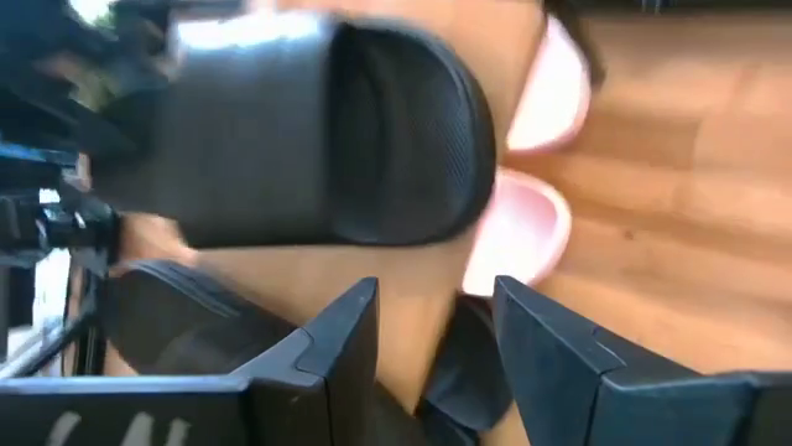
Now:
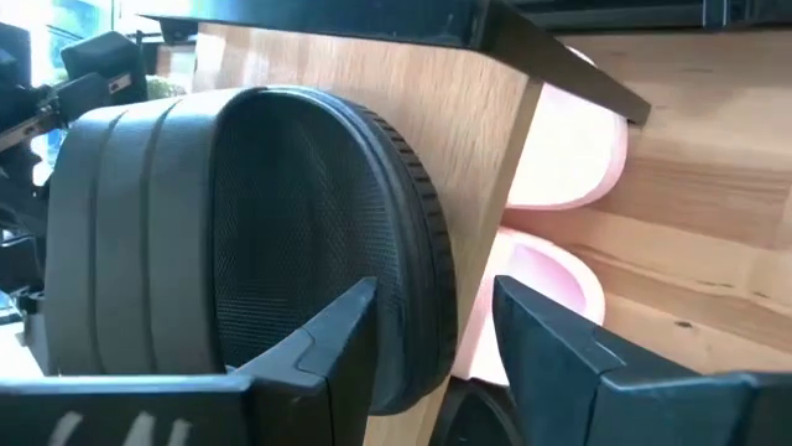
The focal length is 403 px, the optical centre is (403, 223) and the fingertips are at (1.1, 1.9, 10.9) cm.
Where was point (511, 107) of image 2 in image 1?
[529, 41]
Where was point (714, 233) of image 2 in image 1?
[650, 166]
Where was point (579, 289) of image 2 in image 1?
[555, 214]
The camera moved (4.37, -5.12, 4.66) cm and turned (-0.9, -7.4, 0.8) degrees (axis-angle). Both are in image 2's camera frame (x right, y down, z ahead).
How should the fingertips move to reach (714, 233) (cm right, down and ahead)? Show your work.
Same point in image 1: (650, 166)
Lens distortion: small
With the camera's turn undone = (650, 166) rotated by (0.9, 7.4, -0.8) degrees = (728, 150)
Parallax in y = 150 - 233 = -83 px
Pixels from centre = 150 - 223 = -73 px
Depth = (focal length * move down - pixels from centre * move ahead) / parallax = (403 * (-5.12) - (-73) * 4.66) / (-83) = (-2063.36 - (-340.18)) / (-83) = -1723.18 / (-83) = 20.8 cm
Right of the camera ≈ 16.3 cm
Down from the camera ≈ 0.5 cm
Offset = (right, down, depth) - fingertips = (16.3, 0.5, 20.8) - (1.1, 1.9, 10.9) = (15.2, -1.4, 9.9) cm
Is that point where the fingertips would close? no
